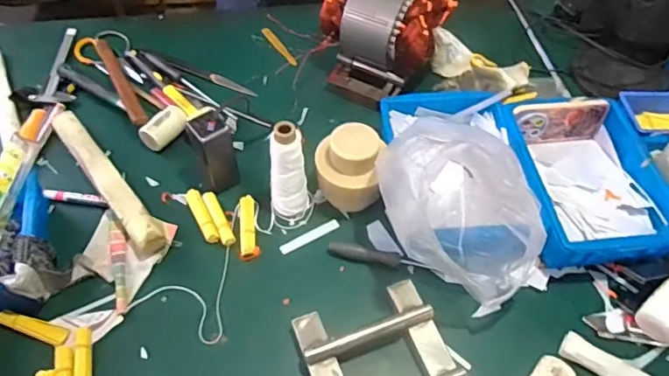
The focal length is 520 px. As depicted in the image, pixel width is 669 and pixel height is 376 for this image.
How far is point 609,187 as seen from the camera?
799 millimetres

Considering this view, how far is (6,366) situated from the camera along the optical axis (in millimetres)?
680

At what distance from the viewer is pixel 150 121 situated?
86.4 centimetres

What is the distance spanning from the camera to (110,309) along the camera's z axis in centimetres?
70.5

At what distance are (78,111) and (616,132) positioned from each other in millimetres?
914

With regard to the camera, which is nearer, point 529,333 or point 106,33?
point 529,333

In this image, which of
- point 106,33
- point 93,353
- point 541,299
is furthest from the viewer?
point 106,33

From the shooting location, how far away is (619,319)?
72.3 cm

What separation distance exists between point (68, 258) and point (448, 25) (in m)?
0.91

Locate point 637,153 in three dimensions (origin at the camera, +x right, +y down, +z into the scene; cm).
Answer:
(47.4, -5.4, 81.6)

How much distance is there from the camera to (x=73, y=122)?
874 mm

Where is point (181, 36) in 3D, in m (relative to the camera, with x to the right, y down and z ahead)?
(-0.311, -0.309, 1.065)

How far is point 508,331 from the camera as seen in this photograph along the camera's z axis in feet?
2.34

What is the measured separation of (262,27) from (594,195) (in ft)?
2.27

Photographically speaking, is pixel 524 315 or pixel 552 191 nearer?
pixel 524 315

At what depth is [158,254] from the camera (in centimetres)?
75.4

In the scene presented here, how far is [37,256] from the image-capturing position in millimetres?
668

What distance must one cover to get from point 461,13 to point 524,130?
46.0 cm

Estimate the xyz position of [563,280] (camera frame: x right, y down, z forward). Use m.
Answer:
(0.332, 0.134, 0.758)

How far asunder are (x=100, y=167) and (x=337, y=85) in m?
0.43

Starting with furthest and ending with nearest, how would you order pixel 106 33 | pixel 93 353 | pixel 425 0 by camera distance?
pixel 106 33
pixel 425 0
pixel 93 353

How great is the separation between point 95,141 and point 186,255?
0.27 metres

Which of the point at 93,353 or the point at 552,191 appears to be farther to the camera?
the point at 552,191
